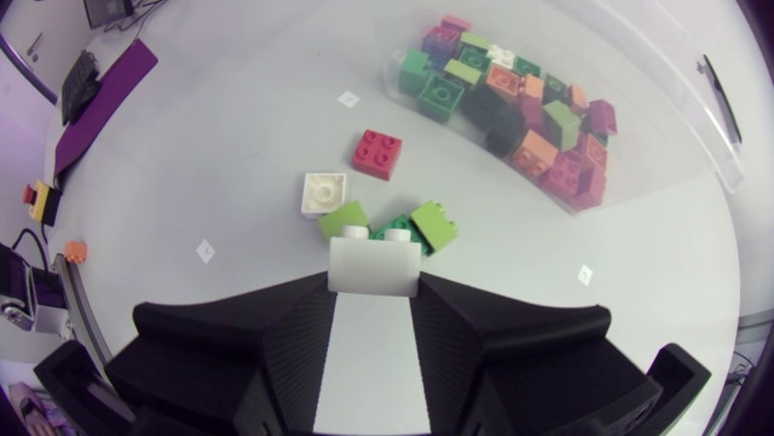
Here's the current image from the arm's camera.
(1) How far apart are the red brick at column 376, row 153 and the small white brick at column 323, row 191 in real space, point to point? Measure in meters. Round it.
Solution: roughly 0.05 m
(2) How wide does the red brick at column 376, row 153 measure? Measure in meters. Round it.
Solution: roughly 0.03 m
